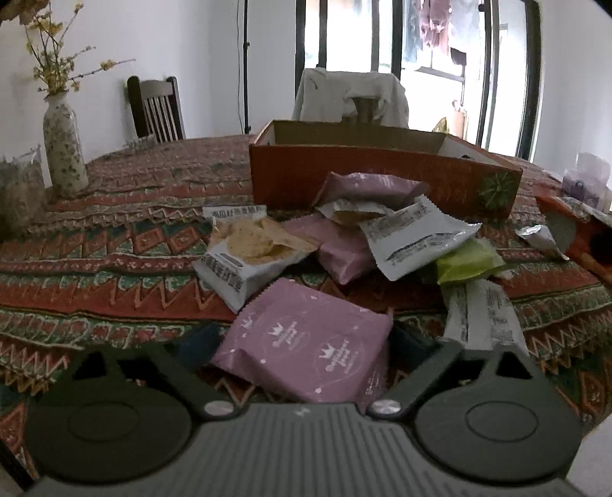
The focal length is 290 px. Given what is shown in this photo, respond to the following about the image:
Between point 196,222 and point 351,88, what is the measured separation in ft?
3.817

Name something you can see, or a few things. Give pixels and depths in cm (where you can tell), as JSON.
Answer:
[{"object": "white cracker packet", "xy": [249, 252], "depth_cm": 19.9}, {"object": "open orange cardboard box", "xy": [287, 171], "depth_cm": 27.8}, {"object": "jar", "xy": [19, 195]}, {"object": "pink packet", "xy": [306, 340], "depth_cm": 12.3}, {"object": "floral vase", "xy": [63, 153]}]

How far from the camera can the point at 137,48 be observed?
2.196 feet

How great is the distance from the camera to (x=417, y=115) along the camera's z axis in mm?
3311

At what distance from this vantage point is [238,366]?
0.398 feet

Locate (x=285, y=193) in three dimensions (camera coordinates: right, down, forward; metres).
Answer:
(-0.020, -0.064, 0.293)

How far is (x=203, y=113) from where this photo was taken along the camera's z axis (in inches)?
61.23

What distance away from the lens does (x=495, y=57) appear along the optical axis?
163.6 centimetres

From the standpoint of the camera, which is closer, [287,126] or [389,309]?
[389,309]

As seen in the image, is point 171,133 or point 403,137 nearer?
point 403,137

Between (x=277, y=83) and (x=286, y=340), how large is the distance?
2.023m

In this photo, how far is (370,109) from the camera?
3.845 ft

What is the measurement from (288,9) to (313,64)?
0.486 meters

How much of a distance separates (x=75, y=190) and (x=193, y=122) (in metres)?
1.219

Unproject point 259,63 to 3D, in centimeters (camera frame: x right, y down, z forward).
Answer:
(-30.6, -129.9, 161.4)

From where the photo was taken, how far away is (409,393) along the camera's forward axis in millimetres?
65

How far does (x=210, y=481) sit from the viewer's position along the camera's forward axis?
36mm

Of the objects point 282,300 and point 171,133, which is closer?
point 282,300
